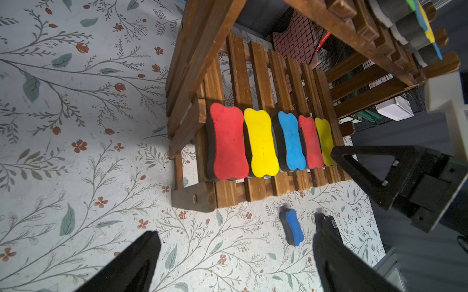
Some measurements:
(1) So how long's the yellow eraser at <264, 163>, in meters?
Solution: 0.067 m
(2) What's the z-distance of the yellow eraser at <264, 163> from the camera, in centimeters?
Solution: 16.9 cm
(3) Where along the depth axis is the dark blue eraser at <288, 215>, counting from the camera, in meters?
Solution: 0.355 m
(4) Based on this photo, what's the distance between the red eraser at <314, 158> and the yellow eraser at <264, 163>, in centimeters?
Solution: 8.5 cm
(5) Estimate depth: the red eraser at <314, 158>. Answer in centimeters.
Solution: 21.2 cm
